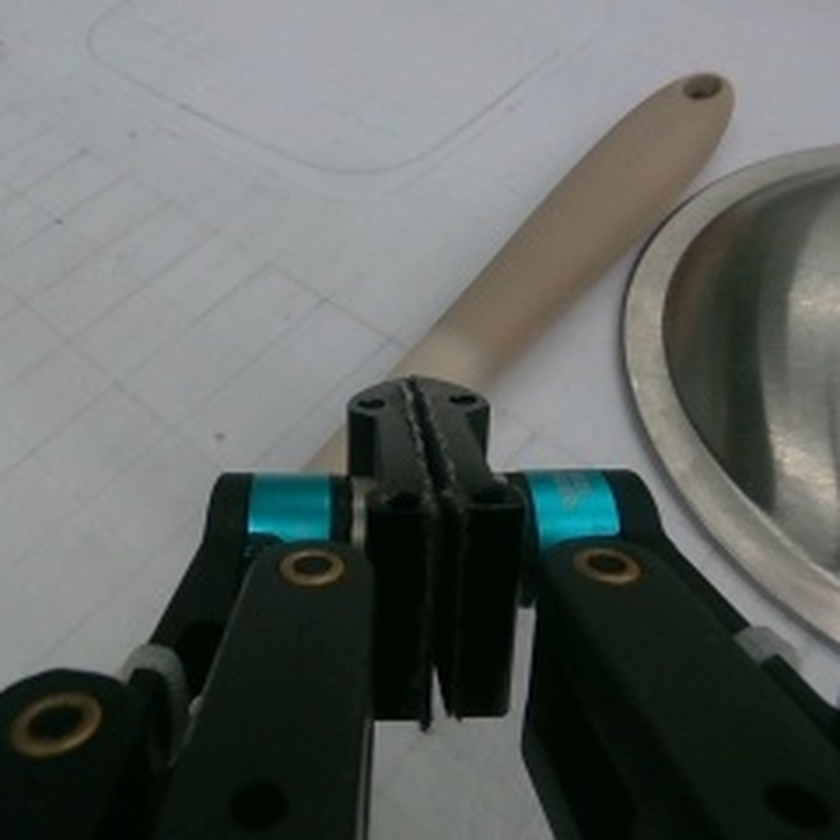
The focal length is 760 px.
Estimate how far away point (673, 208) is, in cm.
18.7
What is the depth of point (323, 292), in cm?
18.1
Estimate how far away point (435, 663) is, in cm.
7.9
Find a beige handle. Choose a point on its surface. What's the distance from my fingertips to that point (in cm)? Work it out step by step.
Where the fingertips would meet: pixel (392, 463), depth ~ 11.2 cm
Beige handle: pixel (628, 180), depth ~ 17.7 cm
Forward = object depth - fingertip depth = 17.7 - 11.2 = 6.5 cm
Right of the fingertips ~ 6.0 cm
Down from the fingertips ~ -6.2 cm
Straight-line distance = sqrt(forward**2 + right**2 + down**2) = sqrt(6.5**2 + 6.0**2 + (-6.2)**2) = 10.8 cm
